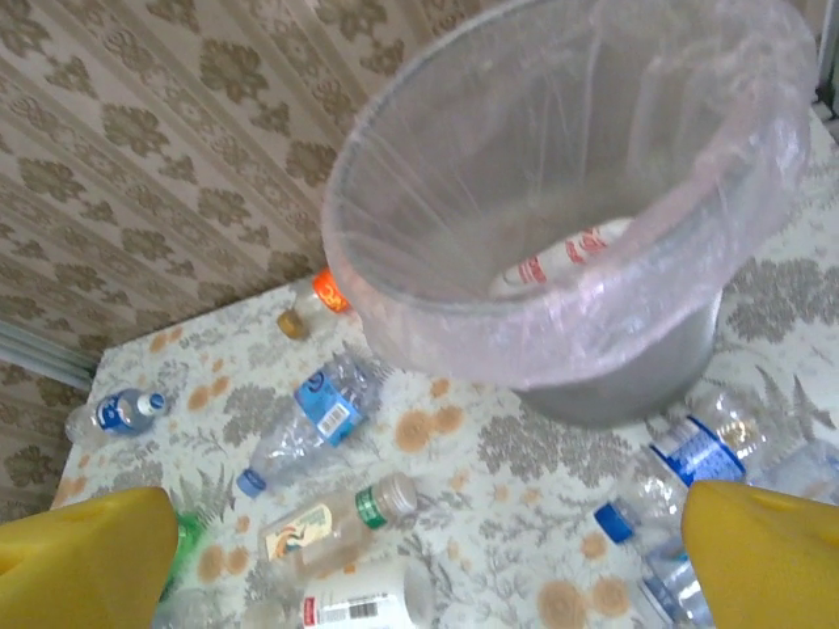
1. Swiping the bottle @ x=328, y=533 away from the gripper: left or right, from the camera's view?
left
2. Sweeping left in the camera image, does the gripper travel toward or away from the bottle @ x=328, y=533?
toward
